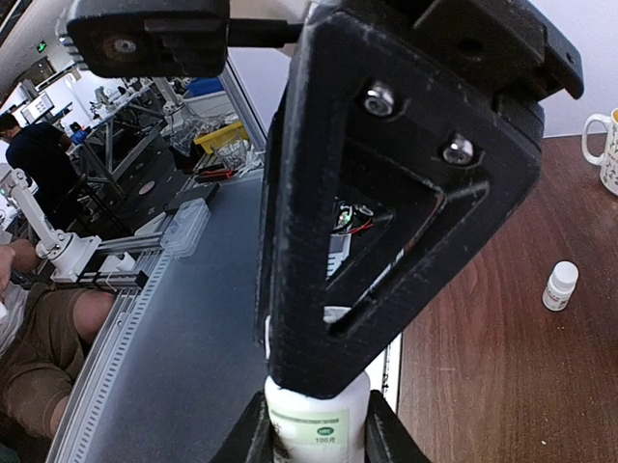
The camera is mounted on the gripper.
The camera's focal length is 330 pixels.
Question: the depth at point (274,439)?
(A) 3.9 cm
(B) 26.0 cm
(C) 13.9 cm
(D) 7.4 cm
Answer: (D) 7.4 cm

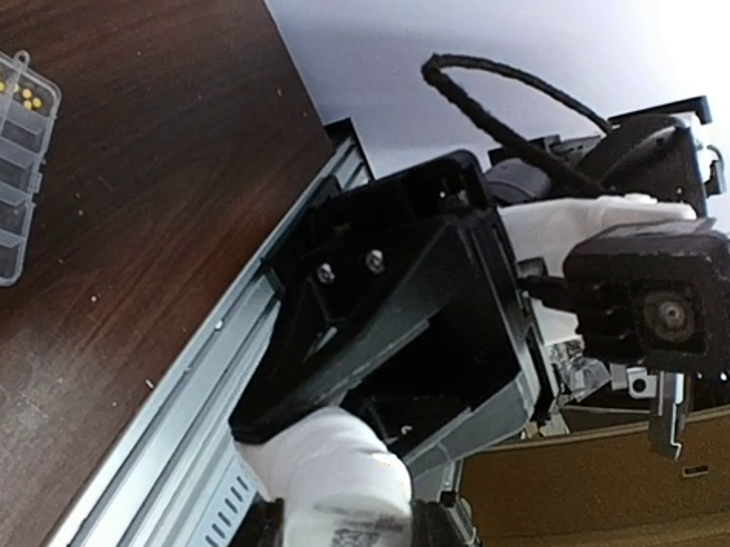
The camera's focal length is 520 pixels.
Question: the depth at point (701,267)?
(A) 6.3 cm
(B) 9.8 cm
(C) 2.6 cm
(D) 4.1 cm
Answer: (B) 9.8 cm

